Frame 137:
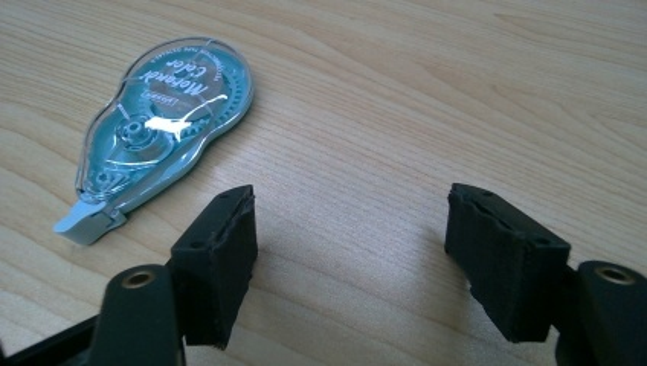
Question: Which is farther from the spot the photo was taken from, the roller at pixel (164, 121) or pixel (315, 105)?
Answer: pixel (315, 105)

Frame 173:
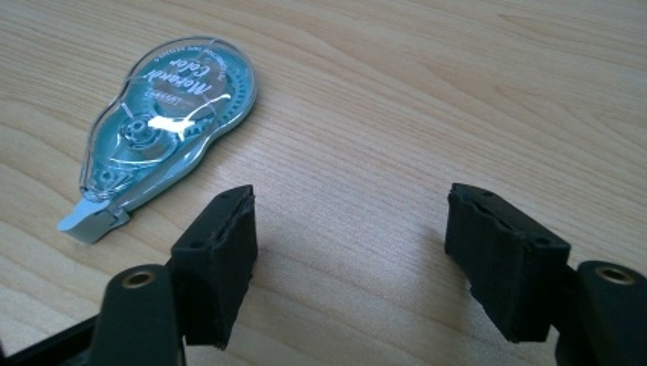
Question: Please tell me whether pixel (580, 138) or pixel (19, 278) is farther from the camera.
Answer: pixel (580, 138)

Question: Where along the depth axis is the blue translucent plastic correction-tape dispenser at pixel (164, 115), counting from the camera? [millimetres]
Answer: 122

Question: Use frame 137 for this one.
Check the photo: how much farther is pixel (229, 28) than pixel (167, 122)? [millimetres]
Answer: 48

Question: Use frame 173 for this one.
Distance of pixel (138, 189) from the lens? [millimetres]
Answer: 111

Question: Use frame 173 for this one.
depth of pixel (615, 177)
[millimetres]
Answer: 123

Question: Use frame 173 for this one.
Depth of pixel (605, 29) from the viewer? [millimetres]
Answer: 168

